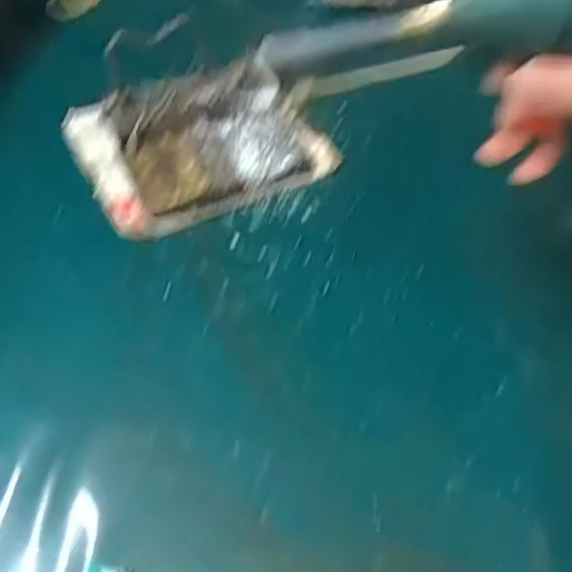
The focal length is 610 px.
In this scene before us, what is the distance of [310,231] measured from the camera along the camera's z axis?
0.374 meters

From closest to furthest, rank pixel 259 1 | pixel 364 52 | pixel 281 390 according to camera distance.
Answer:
1. pixel 364 52
2. pixel 281 390
3. pixel 259 1

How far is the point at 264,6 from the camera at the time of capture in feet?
1.687

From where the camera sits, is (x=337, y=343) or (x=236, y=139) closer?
(x=337, y=343)

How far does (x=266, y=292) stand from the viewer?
0.343m

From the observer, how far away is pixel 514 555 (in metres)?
0.271

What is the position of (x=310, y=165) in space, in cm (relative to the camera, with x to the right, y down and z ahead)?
(1.6, -7.9, 40.2)

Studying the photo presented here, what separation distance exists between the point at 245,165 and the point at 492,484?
23.1cm

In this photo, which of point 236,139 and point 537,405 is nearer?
point 537,405

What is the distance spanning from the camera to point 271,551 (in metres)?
0.263

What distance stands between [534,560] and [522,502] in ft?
0.081

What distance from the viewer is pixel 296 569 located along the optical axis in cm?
25.9

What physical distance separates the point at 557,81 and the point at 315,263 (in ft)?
0.539

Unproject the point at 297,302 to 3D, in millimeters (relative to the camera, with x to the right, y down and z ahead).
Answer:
(7, 9, 340)

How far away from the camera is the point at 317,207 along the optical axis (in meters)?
0.384

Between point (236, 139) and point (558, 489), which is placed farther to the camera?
point (236, 139)

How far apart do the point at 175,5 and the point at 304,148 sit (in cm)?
20.1

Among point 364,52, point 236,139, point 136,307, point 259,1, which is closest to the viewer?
point 364,52

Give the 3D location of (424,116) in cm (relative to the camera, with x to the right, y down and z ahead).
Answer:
(9.4, -11.5, 41.7)

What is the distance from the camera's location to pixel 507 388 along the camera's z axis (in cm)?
31.8

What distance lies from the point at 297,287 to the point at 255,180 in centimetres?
7.8

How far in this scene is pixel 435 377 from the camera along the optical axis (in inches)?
12.68

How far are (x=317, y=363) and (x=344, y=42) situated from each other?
6.13 inches
